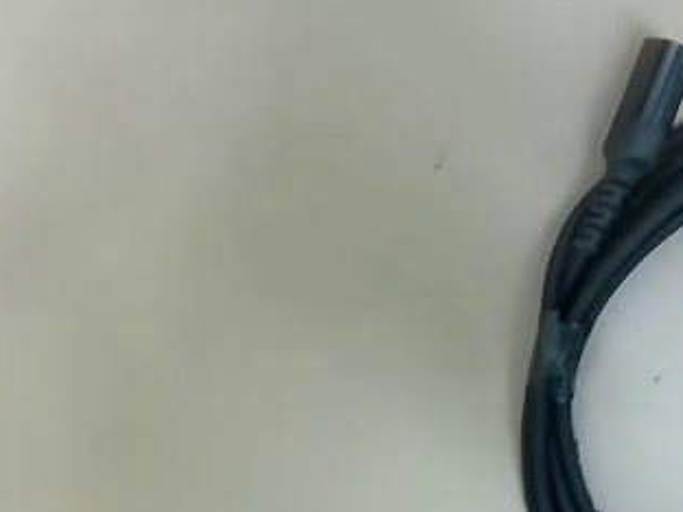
Estimate how far the surface at (198, 152) lies from the surface at (154, 438) in the physical scene. Roughly is fine.
roughly 8 cm
Distance between the surface at (673, 292) and the surface at (294, 88) please
Roughly is fine.
roughly 11 cm
What's the camera's distance to the surface at (673, 292)? Roughly is fine.
roughly 20 cm
Distance from the surface at (27, 283) to the surface at (554, 62)? Roughly is fine.
roughly 16 cm
Estimate the distance between the camera and the surface at (154, 438). Roughly is fine.
roughly 22 cm
Guess how far the surface at (294, 88) is from the lens. Roughly is fine.
roughly 20 cm
How far off is the surface at (375, 97) from whoever took this picture? Roughly is fine.
roughly 20 cm
